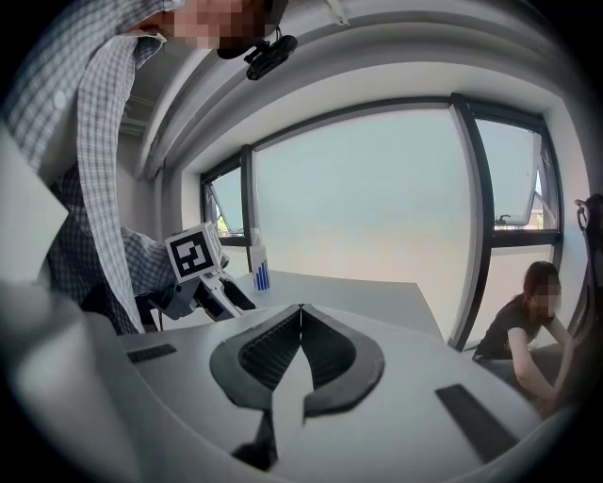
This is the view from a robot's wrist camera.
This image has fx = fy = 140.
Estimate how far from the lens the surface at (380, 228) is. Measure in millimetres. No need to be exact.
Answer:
792
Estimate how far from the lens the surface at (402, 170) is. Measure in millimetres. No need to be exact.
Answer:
686
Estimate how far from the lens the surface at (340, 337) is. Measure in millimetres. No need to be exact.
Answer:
67
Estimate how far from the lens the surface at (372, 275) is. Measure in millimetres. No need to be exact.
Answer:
843
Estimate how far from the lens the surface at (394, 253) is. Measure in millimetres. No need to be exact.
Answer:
770
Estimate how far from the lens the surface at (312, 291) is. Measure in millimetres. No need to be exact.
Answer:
498
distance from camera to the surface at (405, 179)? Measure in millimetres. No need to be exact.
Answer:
687
